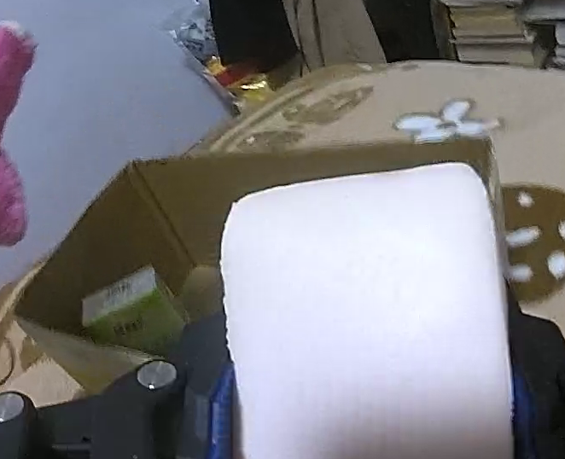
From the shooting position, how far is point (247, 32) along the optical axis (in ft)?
3.91

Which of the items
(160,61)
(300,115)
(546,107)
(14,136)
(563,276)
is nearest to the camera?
(563,276)

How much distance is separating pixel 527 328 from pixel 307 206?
1.87 inches

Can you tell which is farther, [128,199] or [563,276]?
[128,199]

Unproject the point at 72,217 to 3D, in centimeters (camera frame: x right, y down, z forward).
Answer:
(-55.0, -1.5, 130.0)

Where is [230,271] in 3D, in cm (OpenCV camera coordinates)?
(-1.0, 0.8, 9.9)

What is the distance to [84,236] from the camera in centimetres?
32.3

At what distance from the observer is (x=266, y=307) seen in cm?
9.3

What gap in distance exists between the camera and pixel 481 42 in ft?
3.58

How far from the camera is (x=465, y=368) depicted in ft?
0.26

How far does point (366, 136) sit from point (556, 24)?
2.545 feet

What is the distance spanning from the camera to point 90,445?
0.08m

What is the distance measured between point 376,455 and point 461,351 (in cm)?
2.2

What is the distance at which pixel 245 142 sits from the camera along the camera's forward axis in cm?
61.8

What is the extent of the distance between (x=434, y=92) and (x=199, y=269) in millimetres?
318

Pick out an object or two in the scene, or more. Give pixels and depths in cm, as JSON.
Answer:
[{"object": "green-and-white pack", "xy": [128, 306], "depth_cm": 29.4}, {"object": "roll-shaped plush", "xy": [370, 364], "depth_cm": 8.5}]

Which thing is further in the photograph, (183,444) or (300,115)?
(300,115)

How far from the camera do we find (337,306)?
0.294 feet
